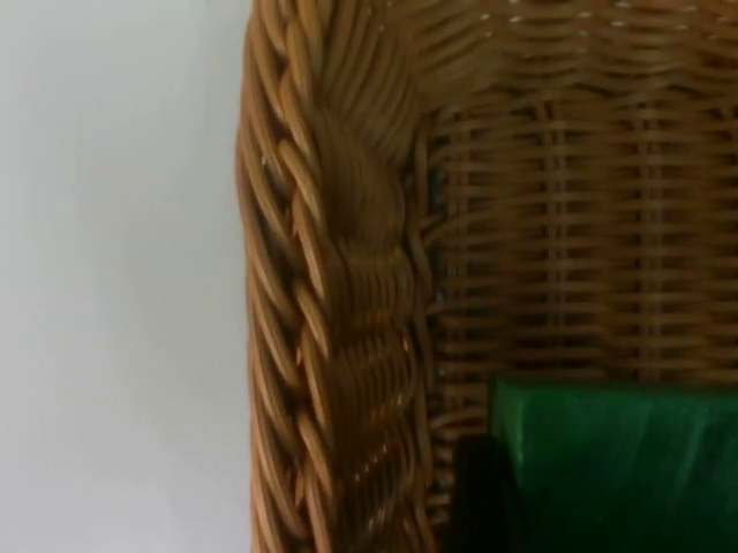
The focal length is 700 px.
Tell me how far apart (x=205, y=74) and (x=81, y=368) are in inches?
3.28

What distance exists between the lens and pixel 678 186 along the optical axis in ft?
0.57

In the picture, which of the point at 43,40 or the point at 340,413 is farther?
the point at 43,40

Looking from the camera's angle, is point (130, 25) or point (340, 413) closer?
point (340, 413)

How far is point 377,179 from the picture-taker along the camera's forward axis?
154mm

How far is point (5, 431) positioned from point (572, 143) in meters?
0.16

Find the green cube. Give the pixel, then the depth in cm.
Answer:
[616, 461], 10.3 cm

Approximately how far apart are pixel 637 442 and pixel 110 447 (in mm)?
136

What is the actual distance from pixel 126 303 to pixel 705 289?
14.6 cm

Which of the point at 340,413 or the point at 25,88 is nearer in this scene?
the point at 340,413

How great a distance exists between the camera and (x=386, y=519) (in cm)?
15.4

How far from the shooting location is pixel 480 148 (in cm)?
17.5

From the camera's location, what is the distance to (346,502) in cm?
13.1

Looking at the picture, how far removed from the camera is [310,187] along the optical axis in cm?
12.2

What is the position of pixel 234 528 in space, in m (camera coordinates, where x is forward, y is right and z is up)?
(0.184, -0.036, -0.062)

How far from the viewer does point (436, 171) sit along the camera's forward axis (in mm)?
175

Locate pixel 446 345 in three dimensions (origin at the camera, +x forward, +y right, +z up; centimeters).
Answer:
(17.5, 1.8, -1.4)

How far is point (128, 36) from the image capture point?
186mm
